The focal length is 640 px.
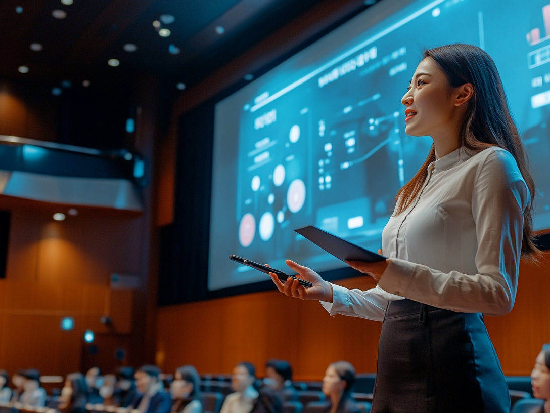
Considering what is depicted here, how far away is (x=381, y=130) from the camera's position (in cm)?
608

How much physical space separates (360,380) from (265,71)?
4719mm

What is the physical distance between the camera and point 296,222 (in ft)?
22.9

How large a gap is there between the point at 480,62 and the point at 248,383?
13.2 ft

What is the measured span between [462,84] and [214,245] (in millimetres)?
7574

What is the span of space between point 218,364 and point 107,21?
5.12 metres

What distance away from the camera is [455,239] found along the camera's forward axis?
3.96ft

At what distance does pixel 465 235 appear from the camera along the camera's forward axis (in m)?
1.20

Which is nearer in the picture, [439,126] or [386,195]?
[439,126]

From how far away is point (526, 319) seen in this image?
4868mm

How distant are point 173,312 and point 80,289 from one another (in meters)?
1.81

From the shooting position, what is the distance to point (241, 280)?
8.15 m

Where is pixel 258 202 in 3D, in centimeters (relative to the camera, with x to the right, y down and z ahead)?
(-21, -5, 780)

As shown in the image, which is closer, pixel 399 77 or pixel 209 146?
pixel 399 77

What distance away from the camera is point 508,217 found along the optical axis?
3.68ft

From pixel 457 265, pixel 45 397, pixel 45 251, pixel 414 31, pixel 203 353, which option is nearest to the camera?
pixel 457 265

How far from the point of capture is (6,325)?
1007 centimetres

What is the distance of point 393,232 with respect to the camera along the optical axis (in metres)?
1.34

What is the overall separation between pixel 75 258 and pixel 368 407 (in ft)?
26.2

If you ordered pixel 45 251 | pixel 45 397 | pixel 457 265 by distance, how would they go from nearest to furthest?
pixel 457 265 → pixel 45 397 → pixel 45 251

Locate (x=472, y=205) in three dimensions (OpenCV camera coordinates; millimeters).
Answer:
(364, -1, 1186)

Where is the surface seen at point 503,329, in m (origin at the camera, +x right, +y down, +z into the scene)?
(1.78, 0.95, 5.01)

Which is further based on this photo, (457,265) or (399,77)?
(399,77)
